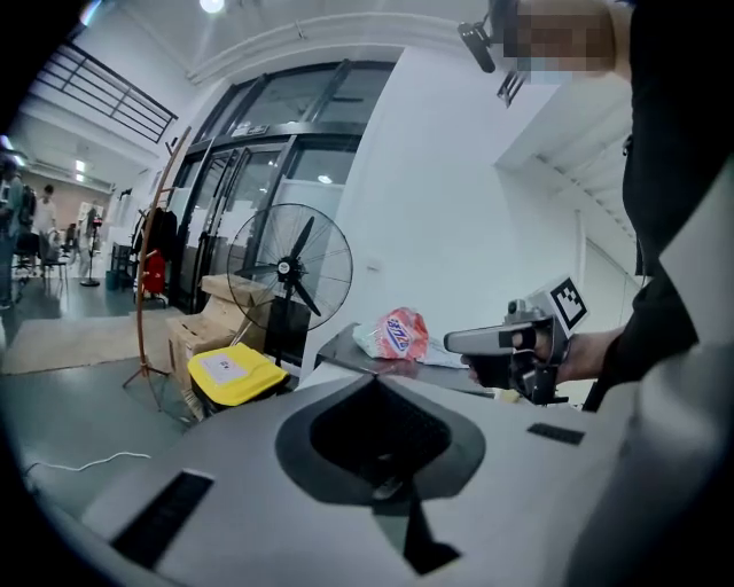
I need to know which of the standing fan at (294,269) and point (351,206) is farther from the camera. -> point (351,206)
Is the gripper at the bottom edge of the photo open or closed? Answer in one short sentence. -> It's hard to tell from this photo whether the gripper is open or closed.
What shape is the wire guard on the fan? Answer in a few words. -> Round, like a circle.
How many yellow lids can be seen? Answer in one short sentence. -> There is one yellow lid.
